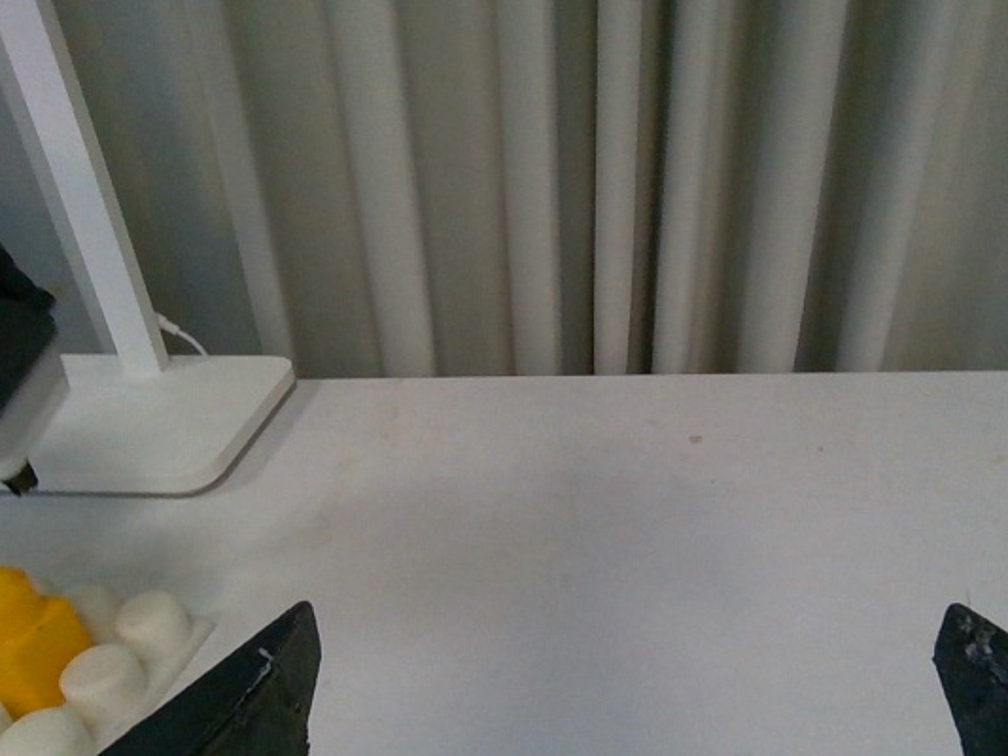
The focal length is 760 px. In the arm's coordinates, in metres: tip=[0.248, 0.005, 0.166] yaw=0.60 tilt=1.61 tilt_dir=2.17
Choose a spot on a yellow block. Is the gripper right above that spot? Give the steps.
Yellow block: at (14, 637)
Going straight down, the gripper lands: below the picture
Error right in the picture ≈ -0.209 m
Error up in the picture ≈ 0.133 m
Picture right, in the arm's axes = (cos(yaw), sin(yaw)) = (cos(0.60), sin(0.60)) = (0.825, 0.565)
Picture up, in the arm's axes = (-sin(yaw), cos(yaw)) = (-0.565, 0.825)
Move = error right × picture right + error up × picture up = -0.209 × (0.825, 0.565) + 0.133 × (-0.565, 0.825) = (-0.248, -0.008) m
Goal = tip + move = (0.248, 0.005) + (-0.248, -0.008) = (0.000, -0.003) m
Distance to move = √((-0.248)² + (-0.008)²) = 0.248 m
Lined up (within 0.02 m)? 0.248 ≥ 0.02, so no
